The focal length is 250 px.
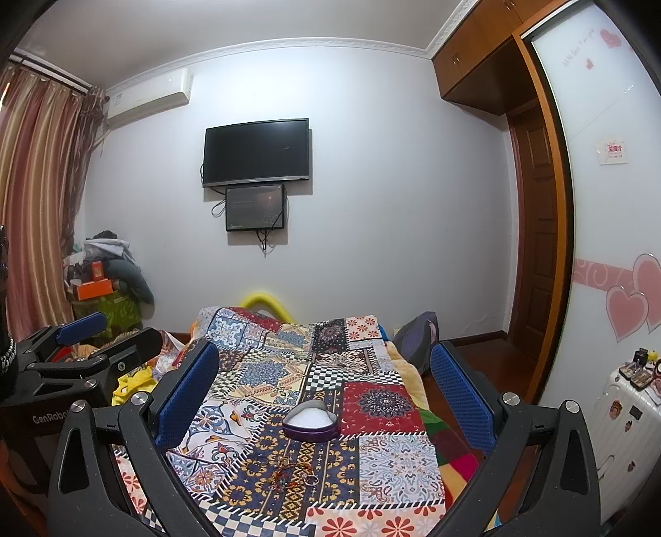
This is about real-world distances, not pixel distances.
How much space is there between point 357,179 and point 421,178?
478mm

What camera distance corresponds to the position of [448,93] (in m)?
1.42

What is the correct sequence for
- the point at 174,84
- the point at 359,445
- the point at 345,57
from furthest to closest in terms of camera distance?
1. the point at 345,57
2. the point at 174,84
3. the point at 359,445

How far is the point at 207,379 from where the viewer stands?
0.318 feet

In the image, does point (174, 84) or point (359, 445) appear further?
point (174, 84)

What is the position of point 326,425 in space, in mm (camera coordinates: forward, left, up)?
(401, -6, -274)

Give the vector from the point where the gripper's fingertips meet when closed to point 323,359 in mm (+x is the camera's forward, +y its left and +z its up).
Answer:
(728, -3, -263)

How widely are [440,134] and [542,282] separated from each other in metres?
1.37

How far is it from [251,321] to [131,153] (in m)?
1.82

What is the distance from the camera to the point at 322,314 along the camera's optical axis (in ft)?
5.79

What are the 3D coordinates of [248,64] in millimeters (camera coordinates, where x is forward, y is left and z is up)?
(1435, 582, 1634)

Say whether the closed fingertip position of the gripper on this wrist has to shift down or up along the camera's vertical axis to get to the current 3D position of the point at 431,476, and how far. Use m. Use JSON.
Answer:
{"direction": "down", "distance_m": 0.260}

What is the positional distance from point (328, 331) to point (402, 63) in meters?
2.09

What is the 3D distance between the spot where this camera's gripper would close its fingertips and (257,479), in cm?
32.7

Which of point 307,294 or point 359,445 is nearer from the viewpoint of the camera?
point 359,445

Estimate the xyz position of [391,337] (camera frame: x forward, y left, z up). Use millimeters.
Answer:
(1810, -508, -478)

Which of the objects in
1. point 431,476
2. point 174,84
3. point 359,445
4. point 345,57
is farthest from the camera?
point 345,57

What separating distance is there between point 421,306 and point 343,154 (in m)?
1.23

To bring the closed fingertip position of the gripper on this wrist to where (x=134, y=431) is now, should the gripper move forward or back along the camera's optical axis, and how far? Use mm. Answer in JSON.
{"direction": "back", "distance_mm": 80}

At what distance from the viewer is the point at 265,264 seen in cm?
169.5

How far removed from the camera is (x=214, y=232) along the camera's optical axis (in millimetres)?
1643

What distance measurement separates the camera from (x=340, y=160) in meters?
1.60

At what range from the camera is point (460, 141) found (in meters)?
1.60

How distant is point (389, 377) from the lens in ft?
2.12

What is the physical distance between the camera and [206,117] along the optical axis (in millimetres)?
1498

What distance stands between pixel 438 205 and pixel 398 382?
1477 mm
